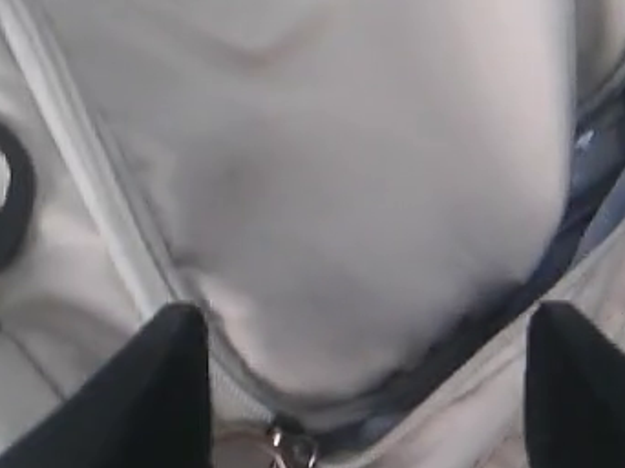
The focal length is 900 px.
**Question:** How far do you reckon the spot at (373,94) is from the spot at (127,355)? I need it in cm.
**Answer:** 25.8 centimetres

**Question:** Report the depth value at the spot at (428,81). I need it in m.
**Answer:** 0.359 metres

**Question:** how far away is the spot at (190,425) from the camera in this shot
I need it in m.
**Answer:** 0.110 metres

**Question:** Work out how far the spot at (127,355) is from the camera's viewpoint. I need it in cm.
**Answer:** 10.3 centimetres

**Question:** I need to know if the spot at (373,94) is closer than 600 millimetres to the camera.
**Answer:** Yes

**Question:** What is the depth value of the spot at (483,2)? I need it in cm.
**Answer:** 37.0 centimetres

